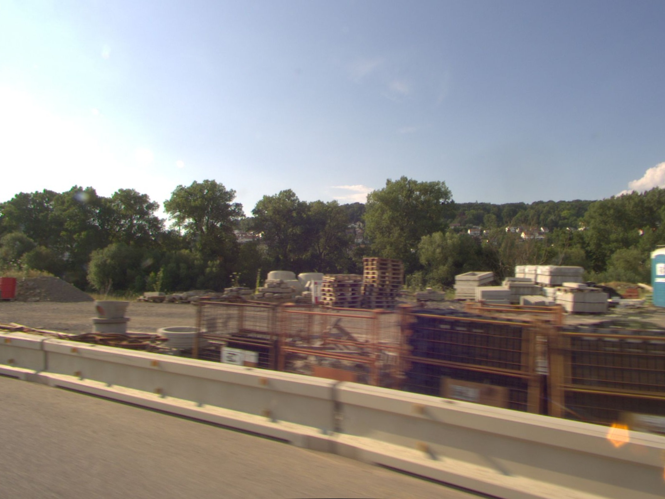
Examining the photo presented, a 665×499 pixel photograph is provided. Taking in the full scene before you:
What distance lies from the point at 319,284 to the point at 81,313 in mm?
7629

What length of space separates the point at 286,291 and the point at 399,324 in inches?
215

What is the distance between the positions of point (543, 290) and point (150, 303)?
1520 cm

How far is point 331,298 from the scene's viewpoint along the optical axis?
1383 cm

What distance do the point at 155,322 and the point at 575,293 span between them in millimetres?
13445

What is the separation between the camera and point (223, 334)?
29.2 ft

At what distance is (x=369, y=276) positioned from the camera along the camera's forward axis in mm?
14846

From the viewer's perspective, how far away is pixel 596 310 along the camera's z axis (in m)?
14.0

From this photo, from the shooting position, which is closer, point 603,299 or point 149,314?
point 149,314

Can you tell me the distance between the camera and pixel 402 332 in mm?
9532

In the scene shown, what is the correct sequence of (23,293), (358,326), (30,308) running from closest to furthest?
(358,326), (30,308), (23,293)

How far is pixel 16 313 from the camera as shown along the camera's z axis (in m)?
12.4

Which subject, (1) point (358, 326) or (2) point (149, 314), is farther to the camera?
(2) point (149, 314)

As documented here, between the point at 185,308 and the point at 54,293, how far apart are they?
32.3ft

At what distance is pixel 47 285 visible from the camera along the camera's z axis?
19297 millimetres

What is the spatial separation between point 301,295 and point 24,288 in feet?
42.4

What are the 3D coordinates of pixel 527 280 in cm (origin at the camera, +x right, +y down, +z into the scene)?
(783, 122, 1631)

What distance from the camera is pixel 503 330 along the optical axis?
10196 millimetres

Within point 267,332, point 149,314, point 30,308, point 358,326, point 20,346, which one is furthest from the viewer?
point 30,308

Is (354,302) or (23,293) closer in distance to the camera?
(354,302)

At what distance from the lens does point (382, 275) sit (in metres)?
14.7

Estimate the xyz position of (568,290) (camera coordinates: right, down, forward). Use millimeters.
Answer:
(8285, 1375, 14238)

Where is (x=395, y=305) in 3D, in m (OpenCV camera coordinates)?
(2.26, 1.96, 14.73)
